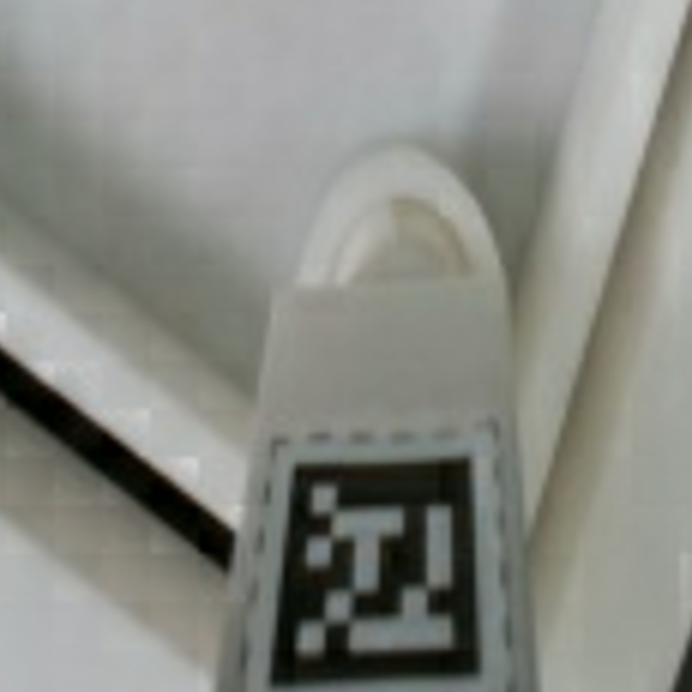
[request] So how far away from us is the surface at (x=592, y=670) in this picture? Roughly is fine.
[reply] Roughly 145 millimetres
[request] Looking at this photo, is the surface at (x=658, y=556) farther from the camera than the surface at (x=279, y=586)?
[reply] Yes
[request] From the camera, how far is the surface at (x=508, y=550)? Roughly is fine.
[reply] Roughly 92 millimetres
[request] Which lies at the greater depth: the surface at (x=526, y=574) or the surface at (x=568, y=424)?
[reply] The surface at (x=568, y=424)
